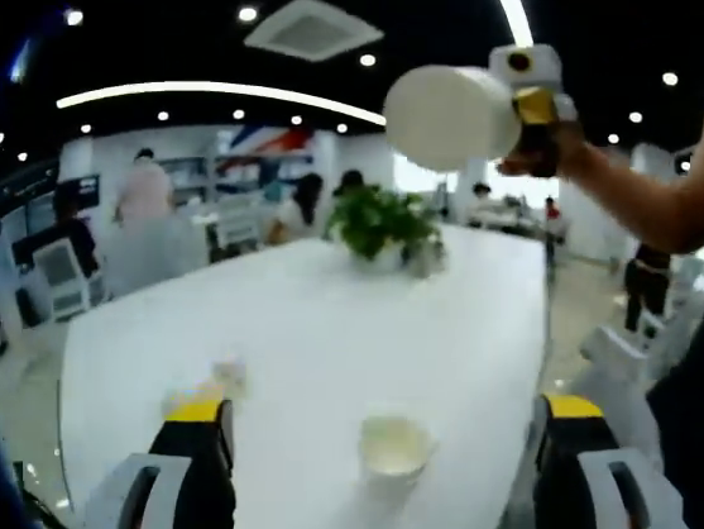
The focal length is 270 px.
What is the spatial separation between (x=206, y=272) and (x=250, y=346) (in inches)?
24.65

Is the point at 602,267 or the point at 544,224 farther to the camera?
the point at 602,267

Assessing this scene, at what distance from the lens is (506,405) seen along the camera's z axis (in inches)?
13.36

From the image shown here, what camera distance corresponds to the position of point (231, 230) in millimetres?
2756

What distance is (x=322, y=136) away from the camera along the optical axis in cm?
633.5

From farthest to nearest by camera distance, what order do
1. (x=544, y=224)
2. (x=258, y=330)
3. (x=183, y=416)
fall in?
(x=544, y=224) > (x=258, y=330) > (x=183, y=416)

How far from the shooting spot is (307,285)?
0.855m

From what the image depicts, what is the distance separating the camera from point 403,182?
5823 mm

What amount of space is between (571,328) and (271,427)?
265.2cm

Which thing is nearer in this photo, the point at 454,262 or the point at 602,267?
the point at 454,262

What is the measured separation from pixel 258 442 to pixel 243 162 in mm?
5641

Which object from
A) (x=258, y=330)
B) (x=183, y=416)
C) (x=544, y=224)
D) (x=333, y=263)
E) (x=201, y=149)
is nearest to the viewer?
(x=183, y=416)

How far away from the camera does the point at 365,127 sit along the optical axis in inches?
239.32

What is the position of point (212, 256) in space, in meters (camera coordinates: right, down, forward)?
(-1.566, -0.116, 2.746)

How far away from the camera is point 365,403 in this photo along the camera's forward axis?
37.8 cm

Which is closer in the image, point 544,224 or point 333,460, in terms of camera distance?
point 333,460

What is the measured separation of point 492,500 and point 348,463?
18.9 centimetres

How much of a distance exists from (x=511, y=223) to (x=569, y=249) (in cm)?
237.3

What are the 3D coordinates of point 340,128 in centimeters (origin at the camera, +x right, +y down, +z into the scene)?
(-35.4, -360.2, 650.3)

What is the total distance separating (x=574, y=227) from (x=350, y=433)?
5482 mm

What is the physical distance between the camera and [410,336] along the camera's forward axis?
563mm

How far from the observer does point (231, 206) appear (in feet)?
9.554

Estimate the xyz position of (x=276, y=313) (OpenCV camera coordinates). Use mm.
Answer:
(-197, 123, 669)
